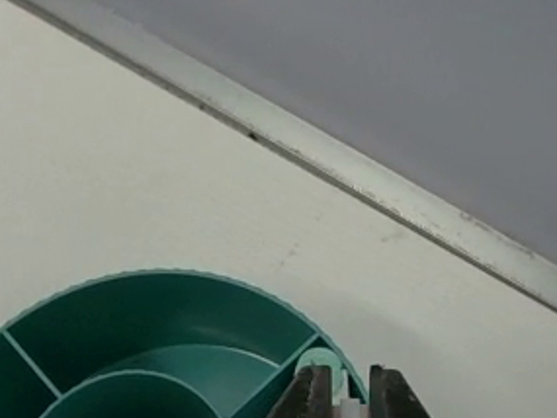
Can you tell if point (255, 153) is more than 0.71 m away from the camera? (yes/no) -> no
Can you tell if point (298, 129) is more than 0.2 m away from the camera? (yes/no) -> yes
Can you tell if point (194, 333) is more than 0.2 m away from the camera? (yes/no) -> yes
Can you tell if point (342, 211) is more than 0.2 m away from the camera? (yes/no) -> yes
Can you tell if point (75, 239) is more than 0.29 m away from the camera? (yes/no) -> yes
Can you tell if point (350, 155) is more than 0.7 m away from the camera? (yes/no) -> no
